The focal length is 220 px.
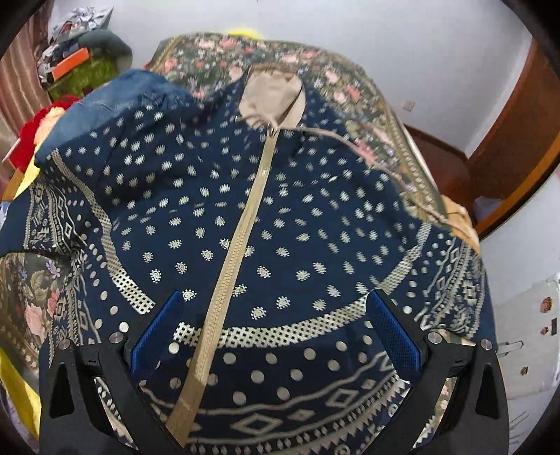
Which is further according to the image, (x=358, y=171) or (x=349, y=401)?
(x=358, y=171)

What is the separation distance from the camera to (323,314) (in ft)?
0.510

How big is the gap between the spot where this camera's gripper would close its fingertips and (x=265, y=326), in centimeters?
3.1

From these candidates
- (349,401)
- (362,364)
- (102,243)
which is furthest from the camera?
(102,243)

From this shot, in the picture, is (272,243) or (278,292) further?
(272,243)

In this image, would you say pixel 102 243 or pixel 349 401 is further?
pixel 102 243

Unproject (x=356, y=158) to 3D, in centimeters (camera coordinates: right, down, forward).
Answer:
(10.5, -9.3, 25.0)

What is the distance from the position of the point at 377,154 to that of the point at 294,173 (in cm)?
18.4

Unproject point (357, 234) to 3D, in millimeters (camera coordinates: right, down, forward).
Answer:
(91, 4, 221)

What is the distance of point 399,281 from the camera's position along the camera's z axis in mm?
196

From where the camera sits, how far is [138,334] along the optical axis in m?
0.065

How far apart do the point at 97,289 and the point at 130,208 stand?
110 millimetres

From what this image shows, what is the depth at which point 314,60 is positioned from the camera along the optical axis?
1.519ft

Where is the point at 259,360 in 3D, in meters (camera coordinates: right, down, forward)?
(-0.008, 0.080, 0.118)

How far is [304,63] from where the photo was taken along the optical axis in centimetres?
45.4

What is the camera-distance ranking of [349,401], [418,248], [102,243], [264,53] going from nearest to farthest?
[349,401], [102,243], [418,248], [264,53]

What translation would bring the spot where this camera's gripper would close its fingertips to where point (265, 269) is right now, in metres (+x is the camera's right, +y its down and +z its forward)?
(-0.007, -0.005, 0.043)

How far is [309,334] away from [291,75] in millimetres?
441

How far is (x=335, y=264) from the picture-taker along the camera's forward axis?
19.1cm

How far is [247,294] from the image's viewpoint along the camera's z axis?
0.507ft

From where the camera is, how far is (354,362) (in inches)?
4.97

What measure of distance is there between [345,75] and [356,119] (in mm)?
208

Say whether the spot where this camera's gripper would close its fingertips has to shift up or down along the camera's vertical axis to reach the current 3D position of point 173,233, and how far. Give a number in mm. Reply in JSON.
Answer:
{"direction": "up", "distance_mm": 34}

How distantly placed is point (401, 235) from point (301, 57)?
0.587 meters

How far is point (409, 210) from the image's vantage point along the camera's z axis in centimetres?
27.2

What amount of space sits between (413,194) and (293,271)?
0.802 ft

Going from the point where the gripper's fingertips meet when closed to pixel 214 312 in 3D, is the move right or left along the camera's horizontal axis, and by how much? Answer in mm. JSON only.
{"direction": "left", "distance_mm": 43}
